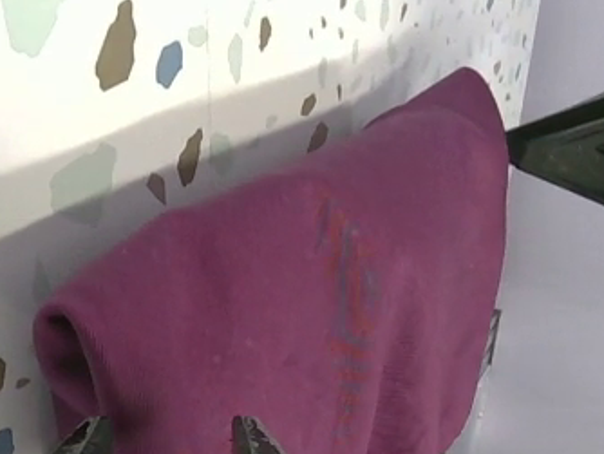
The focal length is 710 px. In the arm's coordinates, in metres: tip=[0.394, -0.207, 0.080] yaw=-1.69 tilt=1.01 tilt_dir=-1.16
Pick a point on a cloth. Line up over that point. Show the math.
Cloth: at (315, 301)
Going straight down, the gripper lands at: (98, 391)
Gap right in the picture ≈ 0.080 m
Gap up in the picture ≈ -0.002 m
Picture right, in the arm's axes = (cos(yaw), sin(yaw)) = (cos(-1.69), sin(-1.69)) = (-0.119, -0.993)
Picture up, in the arm's axes = (-sin(yaw), cos(yaw)) = (0.993, -0.119)
Move = gap right · picture right + gap up · picture up = 0.080 · (-0.119, -0.993) + (-0.002) · (0.993, -0.119) = (-0.012, -0.079) m
Goal = tip + move = (0.394, -0.207) + (-0.012, -0.079) = (0.382, -0.286) m
Length of the move = √((-0.012)² + (-0.079)²) = 0.080 m
Lined up already (within 0.02 m)? 0.080 ≥ 0.02, so no
